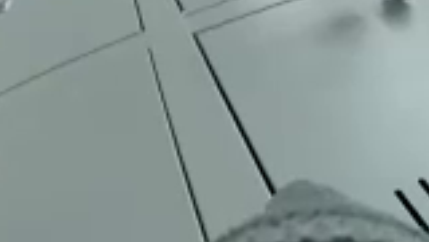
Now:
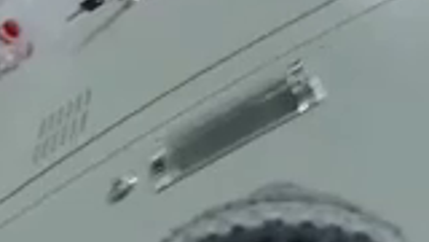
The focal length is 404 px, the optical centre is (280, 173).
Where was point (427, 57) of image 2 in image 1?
[26, 157]
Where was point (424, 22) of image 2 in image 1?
[49, 121]
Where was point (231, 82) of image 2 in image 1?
out of view
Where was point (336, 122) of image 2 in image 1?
out of view
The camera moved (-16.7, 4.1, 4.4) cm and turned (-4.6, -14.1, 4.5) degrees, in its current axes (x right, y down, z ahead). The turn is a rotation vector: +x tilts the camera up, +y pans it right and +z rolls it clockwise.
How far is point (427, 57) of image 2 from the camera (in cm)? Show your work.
Same point in image 1: (26, 157)
Lens distortion: too large to triangulate
Depth ≈ 19.7 cm
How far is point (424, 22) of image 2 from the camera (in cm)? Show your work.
Same point in image 1: (49, 121)
Lens distortion: too large to triangulate
Depth ≈ 21.3 cm
